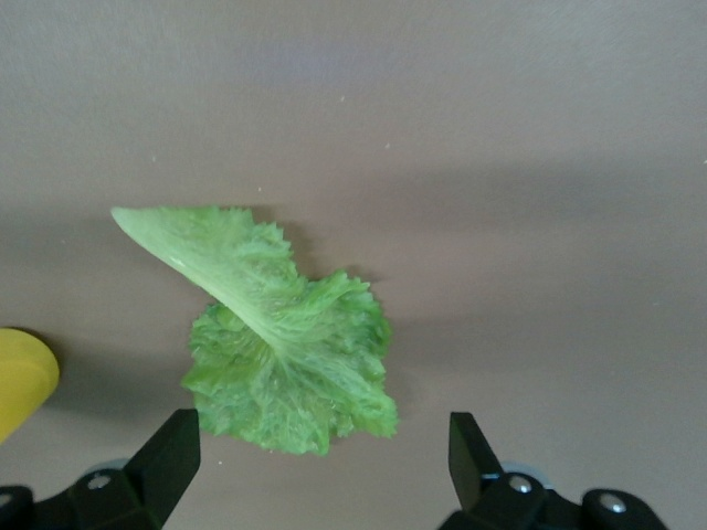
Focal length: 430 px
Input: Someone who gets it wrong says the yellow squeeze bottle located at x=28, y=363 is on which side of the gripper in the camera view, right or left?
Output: Right.
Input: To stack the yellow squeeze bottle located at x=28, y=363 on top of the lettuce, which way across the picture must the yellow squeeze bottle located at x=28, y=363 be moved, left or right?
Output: Right.
